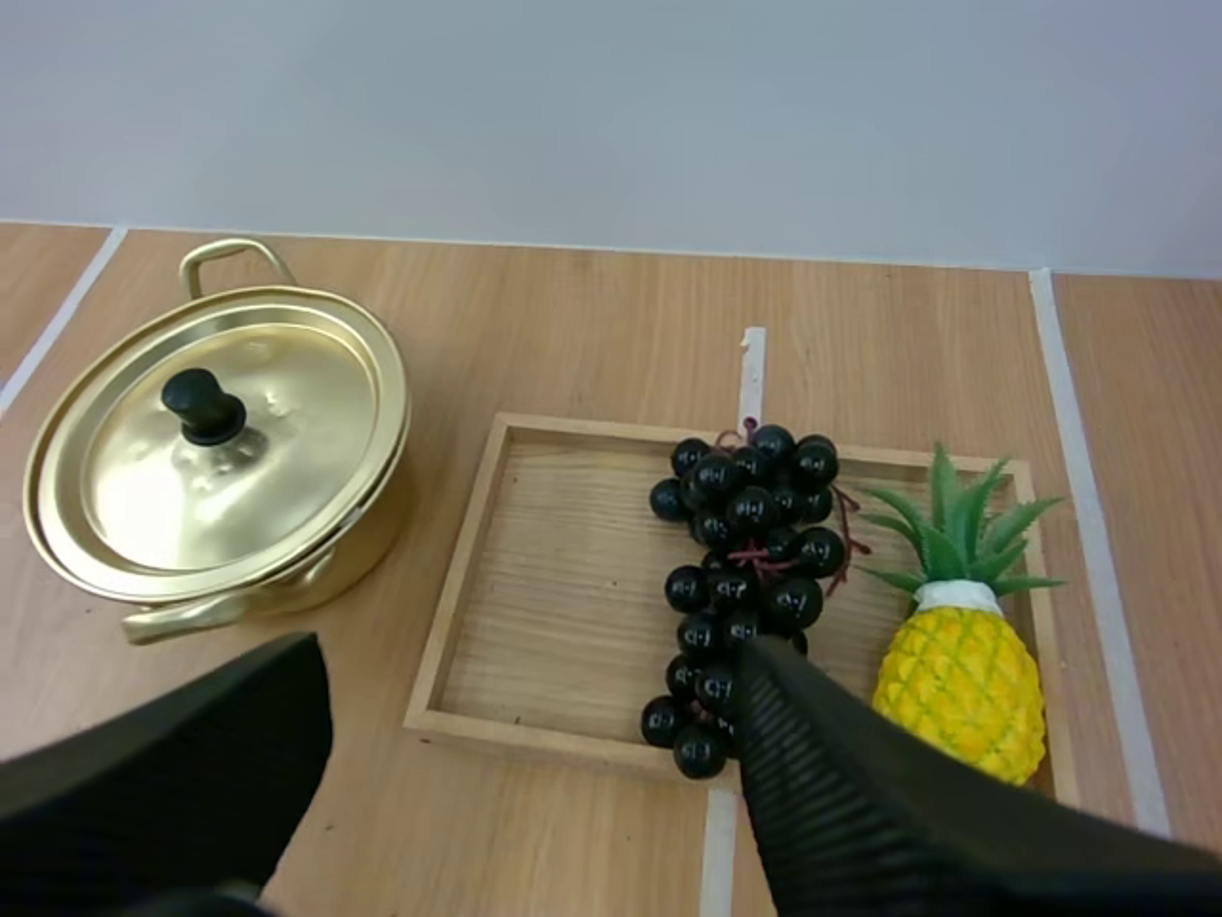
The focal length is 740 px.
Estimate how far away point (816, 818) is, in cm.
8.2
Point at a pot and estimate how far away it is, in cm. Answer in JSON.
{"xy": [214, 476], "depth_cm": 31.6}
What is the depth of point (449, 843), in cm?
30.3
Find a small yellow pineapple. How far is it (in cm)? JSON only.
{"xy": [957, 677], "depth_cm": 25.8}
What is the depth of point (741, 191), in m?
0.423
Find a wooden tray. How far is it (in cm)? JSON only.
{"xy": [548, 650], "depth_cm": 33.4}
